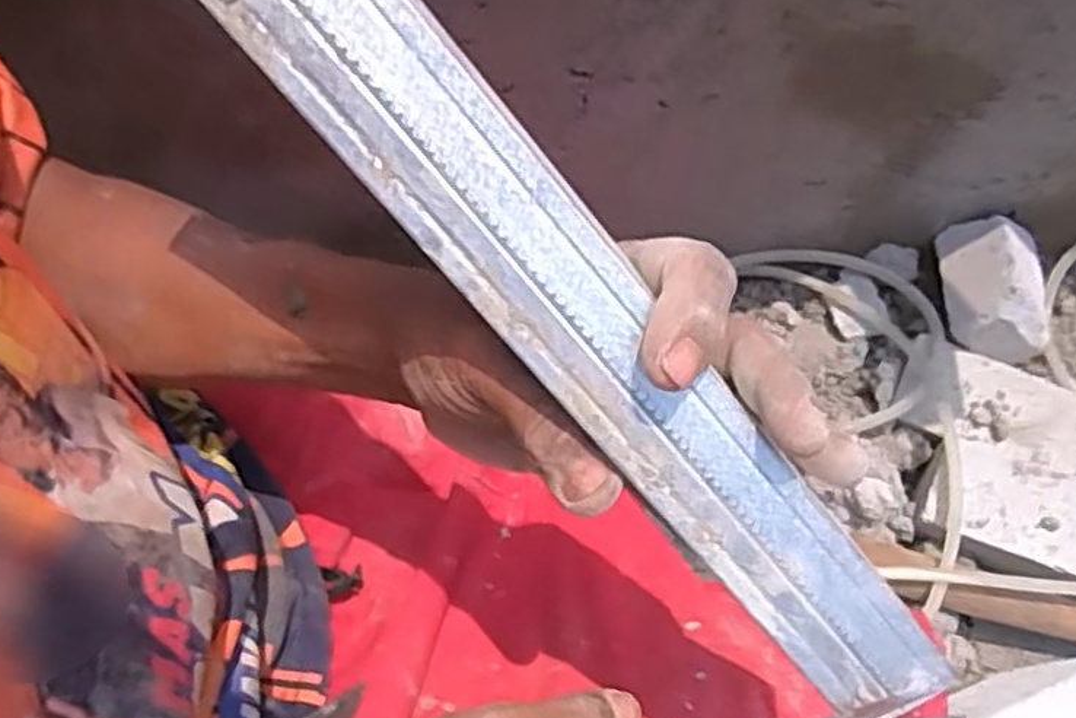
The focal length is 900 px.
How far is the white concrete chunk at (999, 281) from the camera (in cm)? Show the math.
Edges: (995, 215), (995, 360)
Physical size ≈ 11.6 cm
Apparent size = 360 - 215 = 145 px
Depth = focal length · physical size / apparent size = 900 · 11.6 / 145 = 72.0 cm
